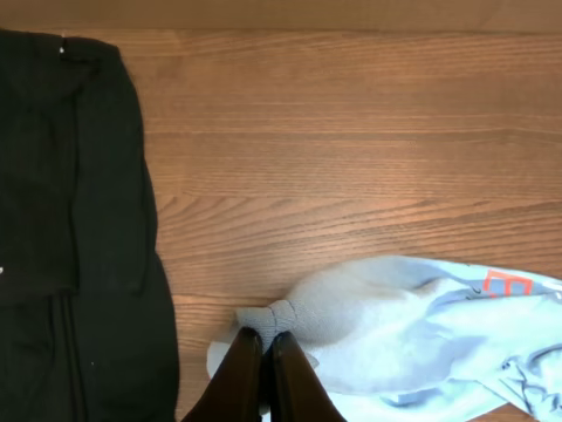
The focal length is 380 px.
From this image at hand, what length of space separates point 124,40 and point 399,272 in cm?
49.3

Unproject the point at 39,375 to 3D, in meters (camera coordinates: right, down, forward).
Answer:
(-0.268, 0.183, 0.409)

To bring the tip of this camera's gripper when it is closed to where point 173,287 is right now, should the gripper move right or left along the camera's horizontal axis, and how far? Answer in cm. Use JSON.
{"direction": "left", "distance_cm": 12.6}

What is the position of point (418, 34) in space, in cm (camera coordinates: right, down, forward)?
(19.9, -25.5, 55.5)

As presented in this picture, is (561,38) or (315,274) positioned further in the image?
(561,38)

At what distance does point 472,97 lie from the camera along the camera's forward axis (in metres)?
0.533

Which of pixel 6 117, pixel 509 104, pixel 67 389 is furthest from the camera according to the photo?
pixel 509 104

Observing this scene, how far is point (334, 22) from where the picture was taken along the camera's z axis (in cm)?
53.7

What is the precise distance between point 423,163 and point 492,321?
0.683ft

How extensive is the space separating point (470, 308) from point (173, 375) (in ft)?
1.142

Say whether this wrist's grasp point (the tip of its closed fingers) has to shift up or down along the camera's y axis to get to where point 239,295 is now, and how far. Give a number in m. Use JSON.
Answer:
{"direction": "down", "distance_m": 0.069}

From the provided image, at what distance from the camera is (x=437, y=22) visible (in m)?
0.540

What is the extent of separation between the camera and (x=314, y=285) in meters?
0.457

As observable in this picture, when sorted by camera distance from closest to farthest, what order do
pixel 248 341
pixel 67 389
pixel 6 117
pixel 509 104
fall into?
pixel 248 341 < pixel 67 389 < pixel 6 117 < pixel 509 104

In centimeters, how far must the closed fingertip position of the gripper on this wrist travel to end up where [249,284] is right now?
37.3

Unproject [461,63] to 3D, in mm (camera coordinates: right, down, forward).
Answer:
(257, -209, 546)

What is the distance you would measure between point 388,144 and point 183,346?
0.364m

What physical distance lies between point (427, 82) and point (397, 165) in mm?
135

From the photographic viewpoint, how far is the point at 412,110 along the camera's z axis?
0.526m

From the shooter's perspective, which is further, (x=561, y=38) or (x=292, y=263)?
(x=561, y=38)

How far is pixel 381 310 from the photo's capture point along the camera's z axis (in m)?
0.430

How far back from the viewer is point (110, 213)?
0.463 meters

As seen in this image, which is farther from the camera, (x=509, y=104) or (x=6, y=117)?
(x=509, y=104)

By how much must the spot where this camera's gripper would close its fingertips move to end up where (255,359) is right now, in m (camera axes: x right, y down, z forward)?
(-0.001, -0.005, -0.020)

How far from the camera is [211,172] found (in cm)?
49.5

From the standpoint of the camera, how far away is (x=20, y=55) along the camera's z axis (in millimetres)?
500

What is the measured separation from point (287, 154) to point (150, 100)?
0.667ft
